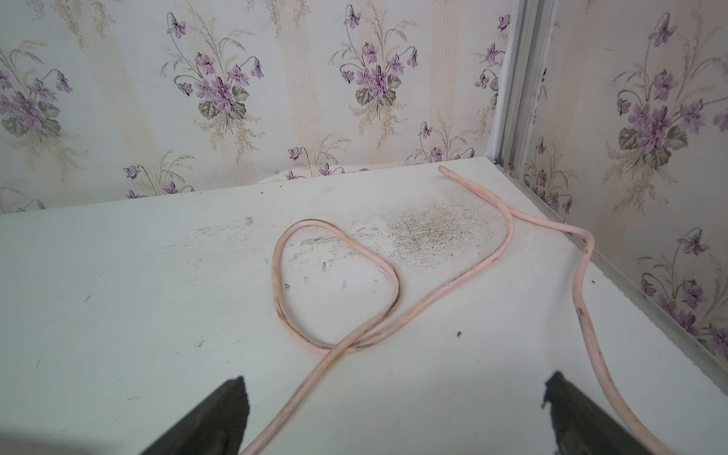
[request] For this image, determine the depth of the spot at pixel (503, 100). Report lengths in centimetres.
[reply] 48.7 centimetres
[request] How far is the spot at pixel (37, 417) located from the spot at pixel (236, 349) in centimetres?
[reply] 12.5 centimetres
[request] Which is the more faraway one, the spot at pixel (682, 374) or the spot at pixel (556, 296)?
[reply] The spot at pixel (556, 296)
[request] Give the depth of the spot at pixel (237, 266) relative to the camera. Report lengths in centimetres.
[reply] 32.9 centimetres
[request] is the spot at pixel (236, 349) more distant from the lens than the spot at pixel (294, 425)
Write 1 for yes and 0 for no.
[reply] 1
